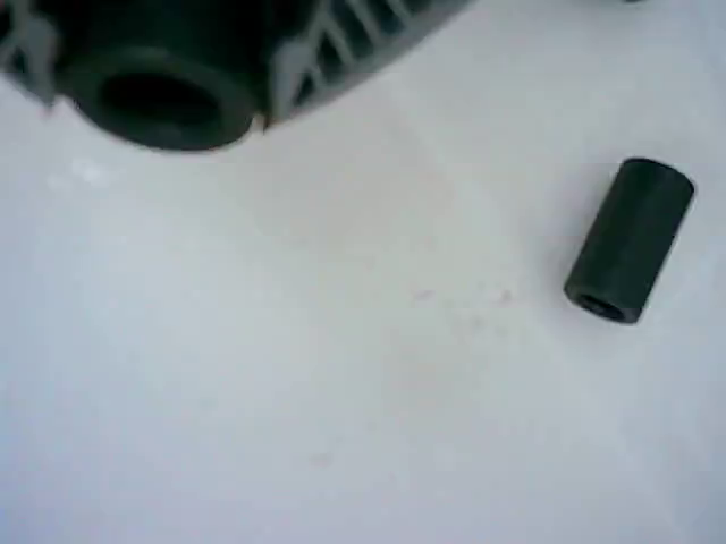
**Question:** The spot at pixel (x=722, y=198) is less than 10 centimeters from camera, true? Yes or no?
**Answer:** no

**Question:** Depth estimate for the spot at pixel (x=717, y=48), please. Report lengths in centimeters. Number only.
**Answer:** 19.4

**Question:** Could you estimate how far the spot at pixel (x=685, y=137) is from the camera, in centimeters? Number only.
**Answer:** 19.6

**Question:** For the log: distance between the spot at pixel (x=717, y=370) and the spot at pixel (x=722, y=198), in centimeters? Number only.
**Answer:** 6.3

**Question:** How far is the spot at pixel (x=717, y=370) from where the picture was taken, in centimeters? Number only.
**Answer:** 19.0

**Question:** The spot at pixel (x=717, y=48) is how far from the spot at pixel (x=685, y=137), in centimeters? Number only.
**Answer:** 3.6

